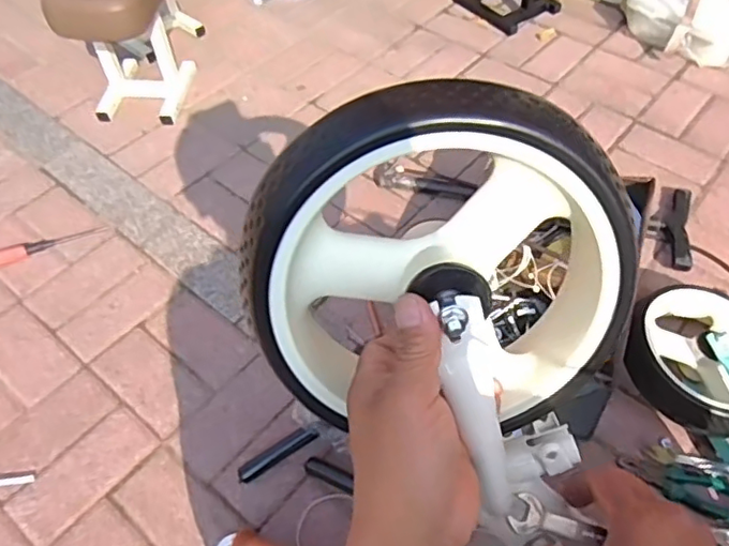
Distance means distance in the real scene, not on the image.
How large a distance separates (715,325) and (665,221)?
0.226 m

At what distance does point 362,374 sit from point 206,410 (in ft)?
2.190

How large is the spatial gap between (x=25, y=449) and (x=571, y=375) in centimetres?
84.3

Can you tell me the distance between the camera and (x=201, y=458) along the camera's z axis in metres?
0.932

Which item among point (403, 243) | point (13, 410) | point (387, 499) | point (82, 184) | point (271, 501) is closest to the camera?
point (387, 499)

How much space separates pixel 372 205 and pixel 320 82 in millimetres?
395

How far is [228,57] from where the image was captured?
1.495 meters

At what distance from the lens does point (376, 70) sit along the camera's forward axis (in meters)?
1.444

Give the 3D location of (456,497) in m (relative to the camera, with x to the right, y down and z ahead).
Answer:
(0.048, 0.116, 0.331)

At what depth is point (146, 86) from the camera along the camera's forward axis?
137.6 cm

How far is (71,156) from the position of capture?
4.270 feet

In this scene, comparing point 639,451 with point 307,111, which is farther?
point 307,111

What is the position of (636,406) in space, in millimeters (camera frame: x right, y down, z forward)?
(407, 200, 932)

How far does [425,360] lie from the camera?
0.335 m

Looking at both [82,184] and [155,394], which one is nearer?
[155,394]

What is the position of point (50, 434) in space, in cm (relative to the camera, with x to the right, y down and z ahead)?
(-45.2, 23.3, 96.2)

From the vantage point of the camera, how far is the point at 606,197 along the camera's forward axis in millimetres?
348

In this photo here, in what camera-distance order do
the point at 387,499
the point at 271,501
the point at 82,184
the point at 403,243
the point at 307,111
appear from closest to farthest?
the point at 387,499 → the point at 403,243 → the point at 271,501 → the point at 82,184 → the point at 307,111

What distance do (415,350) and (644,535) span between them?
0.704 feet

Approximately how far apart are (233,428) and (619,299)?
0.720 metres

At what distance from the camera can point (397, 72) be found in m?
1.432

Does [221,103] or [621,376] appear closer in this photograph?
[621,376]

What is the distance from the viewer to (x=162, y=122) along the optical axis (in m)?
1.351
